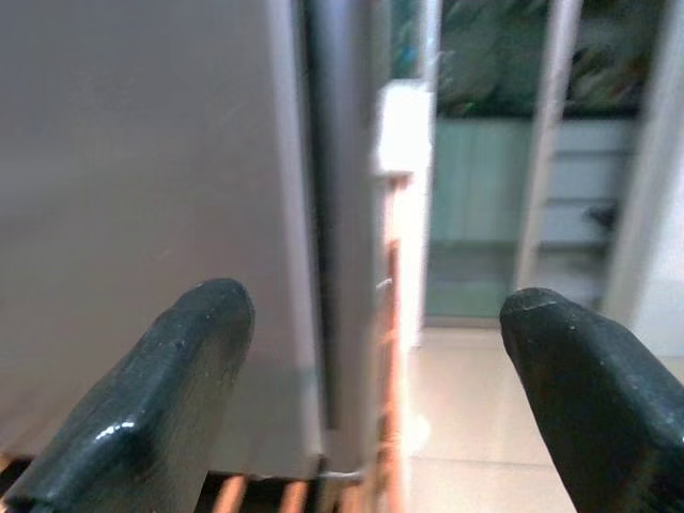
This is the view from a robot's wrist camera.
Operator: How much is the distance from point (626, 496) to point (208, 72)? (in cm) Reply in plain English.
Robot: About 22.9 centimetres apart.
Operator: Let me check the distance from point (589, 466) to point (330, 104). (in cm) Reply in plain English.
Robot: 19.3 centimetres
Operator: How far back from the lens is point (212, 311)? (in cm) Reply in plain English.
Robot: Depth: 8.0 centimetres.
